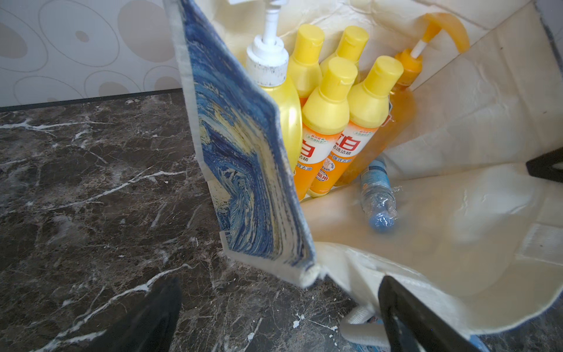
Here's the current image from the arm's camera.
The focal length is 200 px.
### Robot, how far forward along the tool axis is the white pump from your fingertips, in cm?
11.1

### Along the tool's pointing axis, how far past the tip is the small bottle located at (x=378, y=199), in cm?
19.2

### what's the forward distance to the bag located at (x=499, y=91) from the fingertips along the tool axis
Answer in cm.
16.4

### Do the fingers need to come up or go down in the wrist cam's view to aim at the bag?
up

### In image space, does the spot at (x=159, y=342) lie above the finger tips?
no

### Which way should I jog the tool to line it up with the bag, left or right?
right

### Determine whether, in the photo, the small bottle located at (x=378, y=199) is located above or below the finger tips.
above

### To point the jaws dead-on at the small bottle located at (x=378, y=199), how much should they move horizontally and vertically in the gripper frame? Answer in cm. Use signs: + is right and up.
15.3, -8.0

